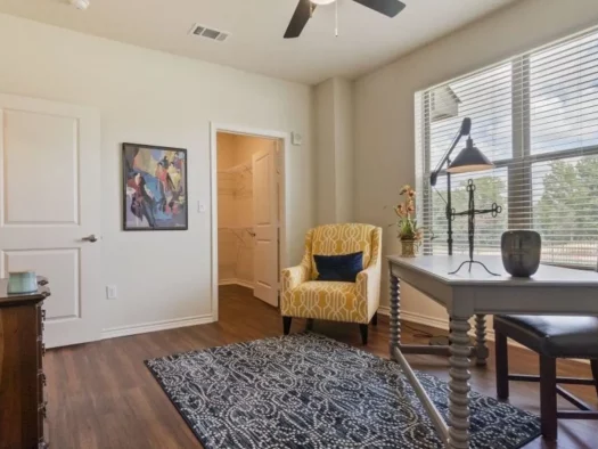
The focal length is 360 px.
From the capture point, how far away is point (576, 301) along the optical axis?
138 cm

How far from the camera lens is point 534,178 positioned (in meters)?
2.93

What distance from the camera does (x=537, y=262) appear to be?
4.85 ft

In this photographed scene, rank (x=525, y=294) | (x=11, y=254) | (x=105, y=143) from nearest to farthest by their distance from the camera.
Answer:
(x=525, y=294) → (x=11, y=254) → (x=105, y=143)

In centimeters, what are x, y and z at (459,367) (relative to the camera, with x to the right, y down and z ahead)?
(60, 54, 142)

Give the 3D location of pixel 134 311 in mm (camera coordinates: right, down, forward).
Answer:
(-1517, 801, 3243)

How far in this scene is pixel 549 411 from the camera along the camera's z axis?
1.71m

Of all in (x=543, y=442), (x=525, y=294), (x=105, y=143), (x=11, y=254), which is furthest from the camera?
(x=105, y=143)

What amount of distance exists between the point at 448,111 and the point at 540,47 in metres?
0.83

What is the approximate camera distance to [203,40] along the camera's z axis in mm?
3233

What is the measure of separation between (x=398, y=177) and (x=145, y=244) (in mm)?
2605

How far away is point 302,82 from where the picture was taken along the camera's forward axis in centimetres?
435

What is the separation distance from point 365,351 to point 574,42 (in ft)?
8.72

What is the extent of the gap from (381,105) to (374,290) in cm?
204

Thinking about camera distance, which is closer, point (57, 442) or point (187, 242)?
point (57, 442)

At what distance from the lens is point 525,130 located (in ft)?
9.77

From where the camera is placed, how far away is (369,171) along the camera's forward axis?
13.6 ft

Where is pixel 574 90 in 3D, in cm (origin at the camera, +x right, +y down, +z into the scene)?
(192, -94, 271)

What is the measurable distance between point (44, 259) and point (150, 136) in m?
1.40

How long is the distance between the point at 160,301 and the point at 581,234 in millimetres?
3409

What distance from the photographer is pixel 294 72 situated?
403 cm

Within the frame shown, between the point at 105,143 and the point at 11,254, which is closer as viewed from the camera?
the point at 11,254
